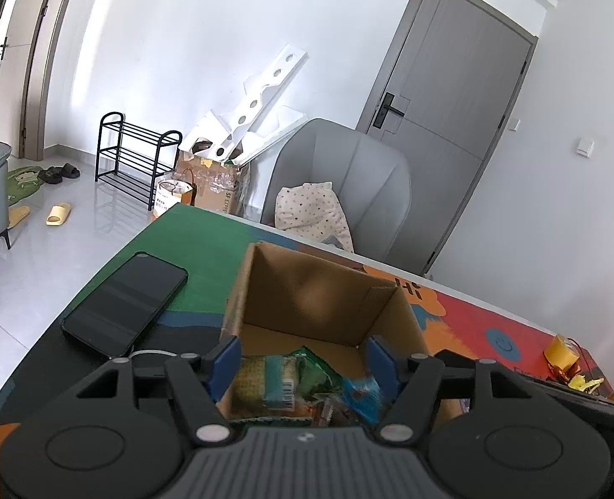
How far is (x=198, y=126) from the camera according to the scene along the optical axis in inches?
61.55

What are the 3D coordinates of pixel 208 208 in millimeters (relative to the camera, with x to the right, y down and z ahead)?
(-568, -240, 1749)

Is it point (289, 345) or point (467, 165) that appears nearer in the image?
point (289, 345)

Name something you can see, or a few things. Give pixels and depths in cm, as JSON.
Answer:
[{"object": "open cardboard box", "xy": [309, 293], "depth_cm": 30.1}, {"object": "black phone", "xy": [126, 301], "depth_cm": 27.4}, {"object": "yellow tape roll", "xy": [561, 351], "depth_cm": 45.9}, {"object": "grey chair", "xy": [351, 175], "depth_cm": 106.0}, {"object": "colourful table mat", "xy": [208, 246], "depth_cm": 42.6}]

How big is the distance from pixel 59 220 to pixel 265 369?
1.775 m

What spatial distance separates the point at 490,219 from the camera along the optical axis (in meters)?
1.567

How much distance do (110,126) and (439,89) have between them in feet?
7.213

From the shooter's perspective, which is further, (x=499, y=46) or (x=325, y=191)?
(x=499, y=46)

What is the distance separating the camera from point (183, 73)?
5.504 feet

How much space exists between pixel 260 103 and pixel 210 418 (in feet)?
5.996

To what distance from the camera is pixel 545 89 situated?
1.216 metres

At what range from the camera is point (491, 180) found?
1650 millimetres

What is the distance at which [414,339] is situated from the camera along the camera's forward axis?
25.2 centimetres

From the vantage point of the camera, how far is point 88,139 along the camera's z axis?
191.8 centimetres

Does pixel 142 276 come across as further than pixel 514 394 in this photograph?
Yes

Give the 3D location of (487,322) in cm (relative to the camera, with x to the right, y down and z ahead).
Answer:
(35.4, 13.8, 52.7)

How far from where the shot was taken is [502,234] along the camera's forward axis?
4.644 ft

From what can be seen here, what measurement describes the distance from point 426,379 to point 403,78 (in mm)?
1932
